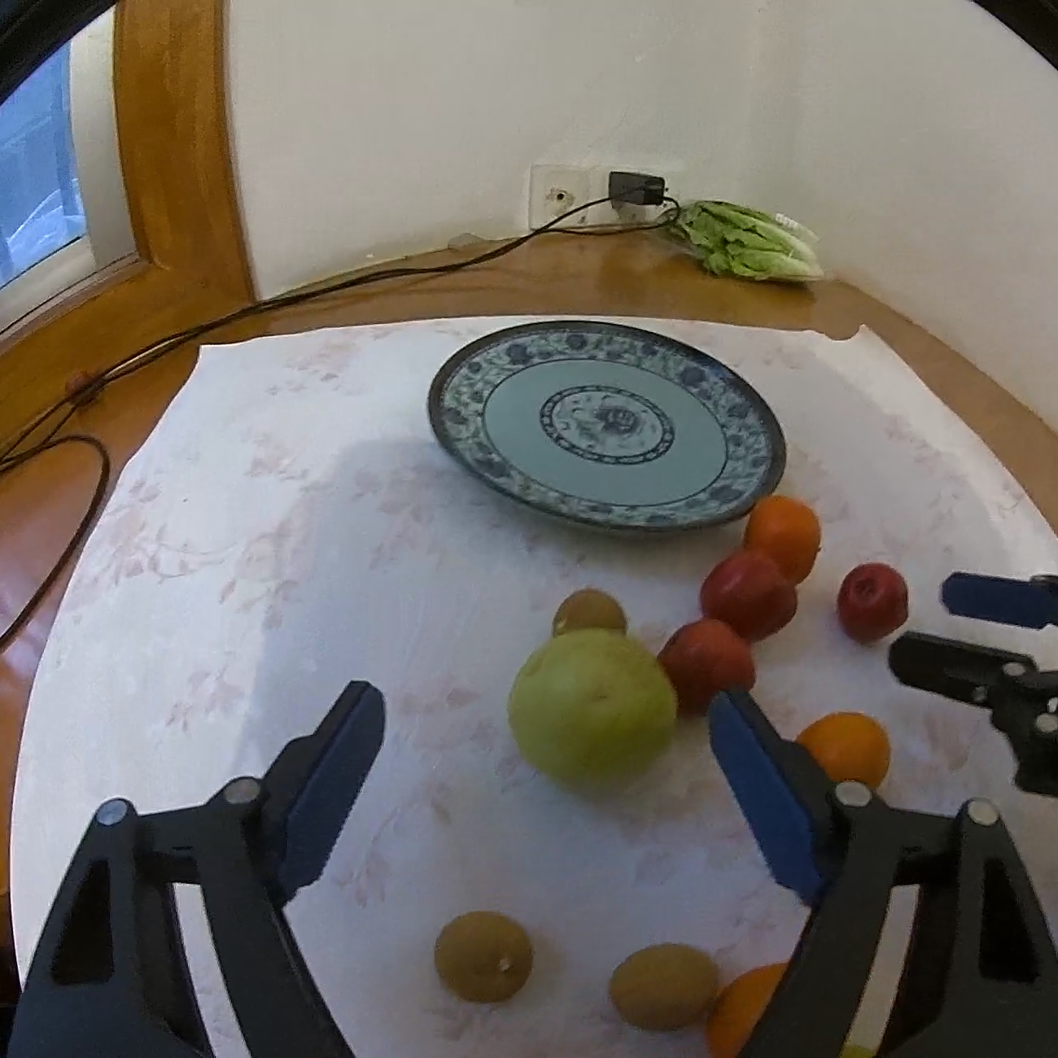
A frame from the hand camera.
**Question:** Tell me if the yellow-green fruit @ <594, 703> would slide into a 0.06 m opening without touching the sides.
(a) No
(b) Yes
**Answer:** b

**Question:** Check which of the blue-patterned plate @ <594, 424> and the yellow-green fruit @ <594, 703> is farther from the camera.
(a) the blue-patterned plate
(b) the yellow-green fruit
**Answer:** a

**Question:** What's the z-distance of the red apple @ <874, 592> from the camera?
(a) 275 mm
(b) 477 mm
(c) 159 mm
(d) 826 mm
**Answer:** c

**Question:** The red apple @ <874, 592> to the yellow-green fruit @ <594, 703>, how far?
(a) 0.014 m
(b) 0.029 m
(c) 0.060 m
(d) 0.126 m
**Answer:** d

